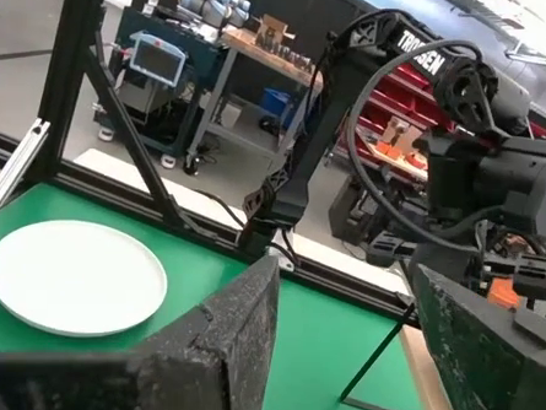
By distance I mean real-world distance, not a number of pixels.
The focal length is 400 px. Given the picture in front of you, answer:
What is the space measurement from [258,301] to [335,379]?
20.54 inches

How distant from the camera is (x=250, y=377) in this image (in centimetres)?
7.8

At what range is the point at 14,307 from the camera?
41.7cm

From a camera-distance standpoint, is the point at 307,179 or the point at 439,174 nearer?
the point at 439,174

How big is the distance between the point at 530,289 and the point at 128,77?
2.632m

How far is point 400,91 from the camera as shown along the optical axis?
3.791 metres

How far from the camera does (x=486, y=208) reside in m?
0.329

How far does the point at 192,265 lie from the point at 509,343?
58.8cm

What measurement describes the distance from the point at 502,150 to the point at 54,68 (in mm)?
567

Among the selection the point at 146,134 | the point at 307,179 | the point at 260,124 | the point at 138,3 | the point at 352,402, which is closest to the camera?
the point at 352,402

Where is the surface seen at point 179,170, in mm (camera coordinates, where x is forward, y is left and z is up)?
(2701, 615, 234)

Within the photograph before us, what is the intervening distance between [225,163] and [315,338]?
258.3 cm

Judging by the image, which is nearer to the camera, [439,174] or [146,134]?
[439,174]

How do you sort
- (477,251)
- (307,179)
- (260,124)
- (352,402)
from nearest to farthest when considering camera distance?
(477,251)
(352,402)
(307,179)
(260,124)

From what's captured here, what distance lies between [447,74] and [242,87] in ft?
9.753

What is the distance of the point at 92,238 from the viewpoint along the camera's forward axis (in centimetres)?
55.6

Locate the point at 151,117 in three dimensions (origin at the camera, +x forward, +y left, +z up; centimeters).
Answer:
(275.6, 81.8, 59.7)

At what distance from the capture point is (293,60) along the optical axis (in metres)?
2.743

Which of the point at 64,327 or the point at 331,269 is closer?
the point at 64,327

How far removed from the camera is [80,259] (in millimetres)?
526

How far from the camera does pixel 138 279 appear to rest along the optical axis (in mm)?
536

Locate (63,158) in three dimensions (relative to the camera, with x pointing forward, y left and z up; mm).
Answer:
(689, 350, 77)

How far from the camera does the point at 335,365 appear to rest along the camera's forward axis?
0.569m
